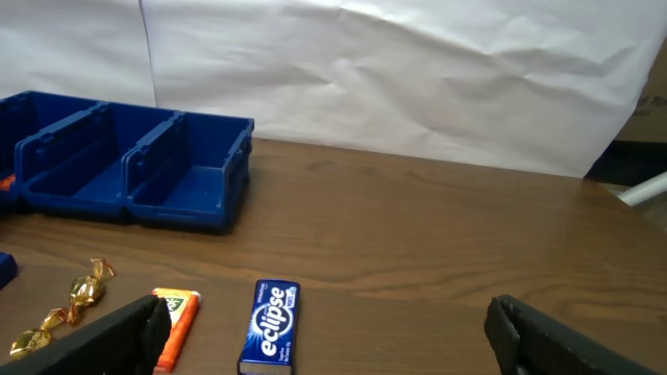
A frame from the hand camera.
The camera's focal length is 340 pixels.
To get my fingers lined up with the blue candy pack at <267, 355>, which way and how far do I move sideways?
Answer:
left: 0.046 meters
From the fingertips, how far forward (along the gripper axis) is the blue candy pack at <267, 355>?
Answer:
0.077 meters
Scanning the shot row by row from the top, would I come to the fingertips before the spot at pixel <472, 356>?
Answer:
yes
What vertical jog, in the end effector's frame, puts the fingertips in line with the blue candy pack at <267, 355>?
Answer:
down: 0.136 meters
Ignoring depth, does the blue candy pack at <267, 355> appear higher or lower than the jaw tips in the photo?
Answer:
lower
